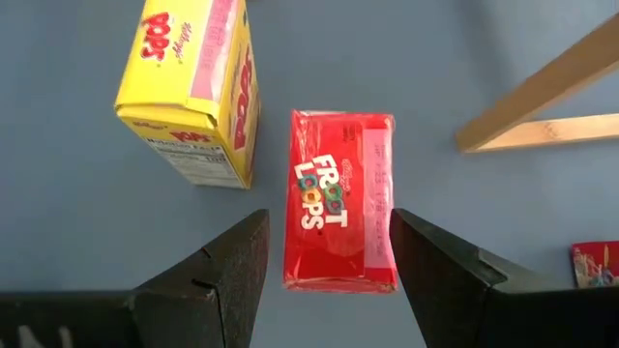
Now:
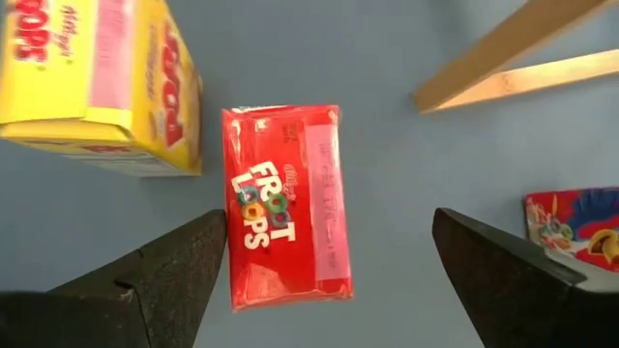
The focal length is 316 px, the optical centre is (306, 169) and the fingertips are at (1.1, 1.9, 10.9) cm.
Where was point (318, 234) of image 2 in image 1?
[368, 223]
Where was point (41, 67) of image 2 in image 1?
[158, 64]
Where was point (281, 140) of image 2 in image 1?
[342, 139]
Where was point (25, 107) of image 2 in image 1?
[142, 93]
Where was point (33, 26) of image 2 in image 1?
[158, 35]
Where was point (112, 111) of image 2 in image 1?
[207, 102]
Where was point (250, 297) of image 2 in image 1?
[300, 275]
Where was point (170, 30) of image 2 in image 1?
[249, 53]
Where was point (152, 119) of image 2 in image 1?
[229, 119]
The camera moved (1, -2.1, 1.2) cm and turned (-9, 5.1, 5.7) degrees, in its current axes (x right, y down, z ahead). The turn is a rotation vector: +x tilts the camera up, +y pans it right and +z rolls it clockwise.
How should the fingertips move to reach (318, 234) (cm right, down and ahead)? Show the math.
Match in image 1: (368, 223)
Lens distortion: small
Without the rotation = (368, 223) rotated by (9, -5.1, -5.7) degrees = (341, 168)
Parallax in y = 168 − 234 = -66 px
Pixels from centre = 168 − 169 = -1 px
Depth = (focal length × move down − pixels from centre × move ahead) / parallax = (316 × (-2.1) − (-1) × 1.2) / (-66) = (-663.6 − (-1.2)) / (-66) = -662.4 / (-66) = 10.0 cm
Right of the camera = (x − centre x) × depth / focal length = (318 − 306) × 10.0 / 316 = 0.4 cm
Down from the camera = (y − centre y) × depth / focal length = (234 − 169) × 10.0 / 316 = 2.1 cm
Offset = (right, down, depth) − fingertips = (0.4, 2.1, 10.0) − (1.1, 1.9, 10.9) = (-0.7, 0.2, -0.9) cm
Between the fingers? yes
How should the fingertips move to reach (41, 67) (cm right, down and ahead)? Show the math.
Match in image 1: (158, 64)
Lens distortion: small
Without the rotation = (158, 64) rotated by (9, -5.1, -5.7) degrees = (97, 17)
Parallax in x = 97 − 41 = 56 px
Pixels from centre = 97 − 306 = -209 px
Depth = (focal length × move right − pixels from centre × move ahead) / parallax = (316 × 1 − (-209) × 1.2) / 56 = (316 − (-250.8)) / 56 = 566.8 / 56 = 10.1 cm
Right of the camera = (x − centre x) × depth / focal length = (41 − 306) × 10.1 / 316 = -8.5 cm
Down from the camera = (y − centre y) × depth / focal length = (67 − 169) × 10.1 / 316 = -3.3 cm
Offset = (right, down, depth) − fingertips = (-8.5, -3.3, 10.1) − (1.1, 1.9, 10.9) = (-9.6, -5.2, -0.8) cm
Between the fingers? no
